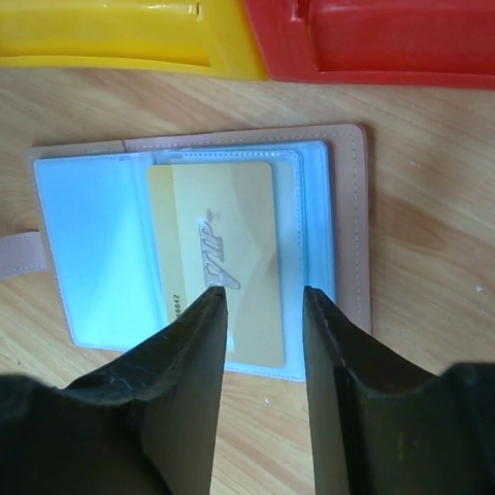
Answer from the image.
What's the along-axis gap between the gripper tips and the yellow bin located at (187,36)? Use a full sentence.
Depth-wise, along the approach, the yellow bin located at (187,36) lies in front of the fingers by 1.8 inches.

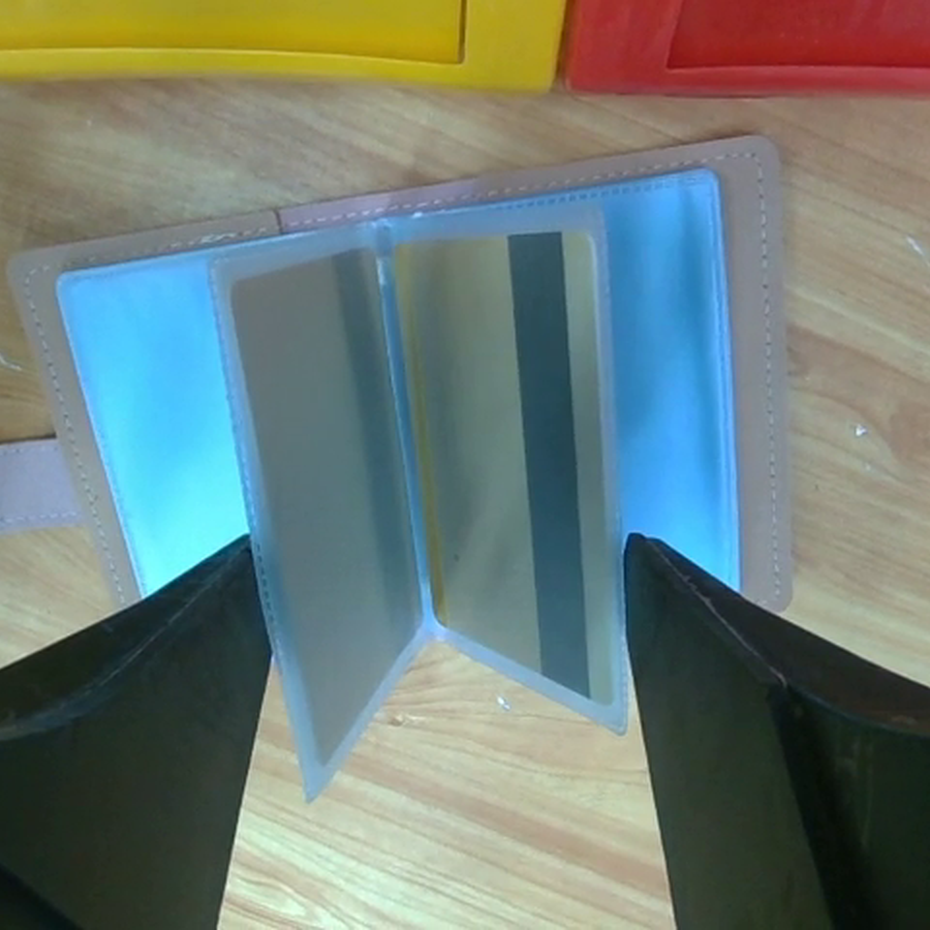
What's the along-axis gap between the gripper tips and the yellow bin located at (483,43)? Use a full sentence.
Depth-wise, along the approach, the yellow bin located at (483,43) lies in front of the fingers by 2.0 inches.

